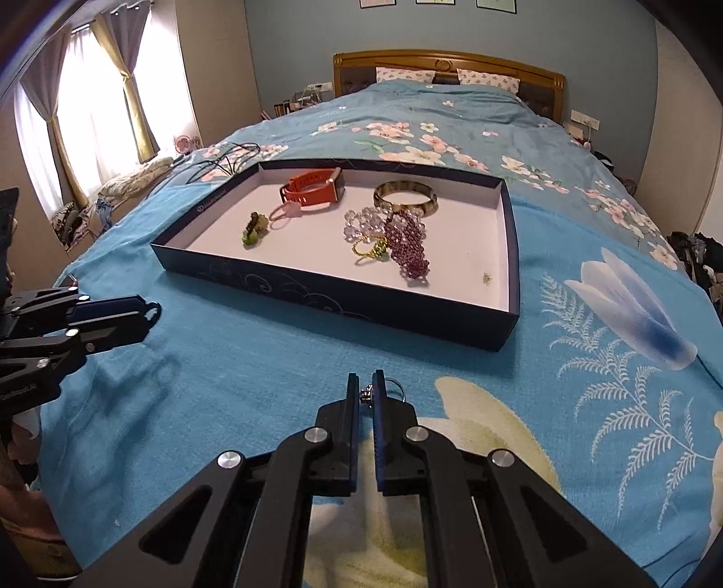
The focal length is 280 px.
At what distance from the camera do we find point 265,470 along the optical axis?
6.8 cm

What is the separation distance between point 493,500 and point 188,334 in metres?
0.196

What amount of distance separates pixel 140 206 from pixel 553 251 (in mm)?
641

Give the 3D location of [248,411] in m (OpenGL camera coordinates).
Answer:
(-0.060, -0.052, -0.131)

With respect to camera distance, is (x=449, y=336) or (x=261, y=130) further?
(x=261, y=130)

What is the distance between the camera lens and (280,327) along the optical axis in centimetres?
16.6

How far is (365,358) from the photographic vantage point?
14.8cm

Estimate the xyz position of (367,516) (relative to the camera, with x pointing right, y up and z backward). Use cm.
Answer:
(0.2, -8.6, -9.5)

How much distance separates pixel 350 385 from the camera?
0.361 ft

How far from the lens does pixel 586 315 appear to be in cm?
15.0

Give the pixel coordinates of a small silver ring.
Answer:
(367, 393)

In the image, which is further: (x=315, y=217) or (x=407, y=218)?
(x=315, y=217)

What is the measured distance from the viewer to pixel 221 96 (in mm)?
1710

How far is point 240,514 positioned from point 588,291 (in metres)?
0.246

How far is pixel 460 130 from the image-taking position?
0.752 meters

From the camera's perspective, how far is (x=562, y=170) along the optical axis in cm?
60.4

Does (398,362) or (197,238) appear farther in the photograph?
(197,238)

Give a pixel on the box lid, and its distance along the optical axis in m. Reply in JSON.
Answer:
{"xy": [316, 289], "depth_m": 0.157}
